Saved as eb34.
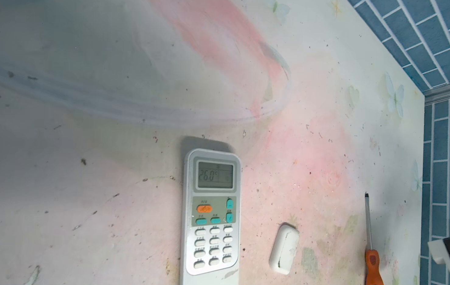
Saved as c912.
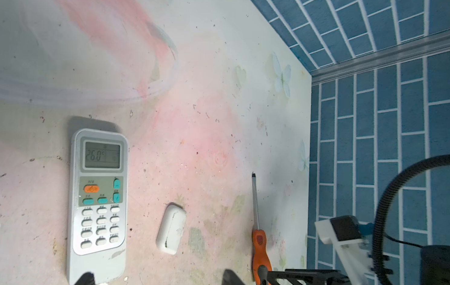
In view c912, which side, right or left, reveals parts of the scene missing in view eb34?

right

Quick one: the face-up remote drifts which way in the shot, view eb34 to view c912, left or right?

left

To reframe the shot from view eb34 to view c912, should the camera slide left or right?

right

